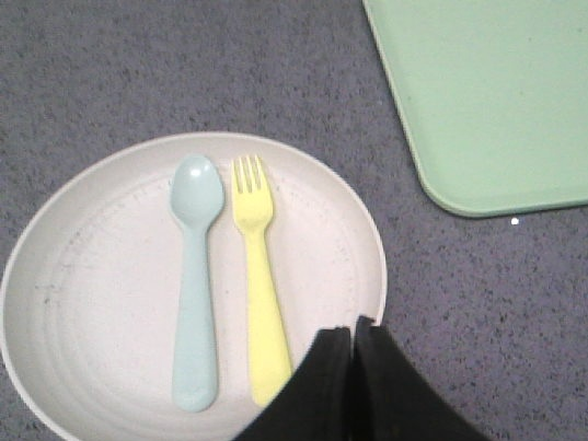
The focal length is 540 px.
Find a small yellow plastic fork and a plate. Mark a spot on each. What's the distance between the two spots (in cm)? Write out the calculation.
Small yellow plastic fork: at (254, 210), depth ≈ 33.5 cm
Plate: at (91, 279), depth ≈ 30.8 cm
Gap across the image ≈ 9.7 cm
Depth gap = 33.5 - 30.8 = 2.7 cm
Distance = √(gap across the image² + depth gap²) = √(9.7² + 2.7²) = 10.1 cm
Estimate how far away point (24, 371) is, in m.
0.26
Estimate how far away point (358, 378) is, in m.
0.11
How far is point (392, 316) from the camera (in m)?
0.31
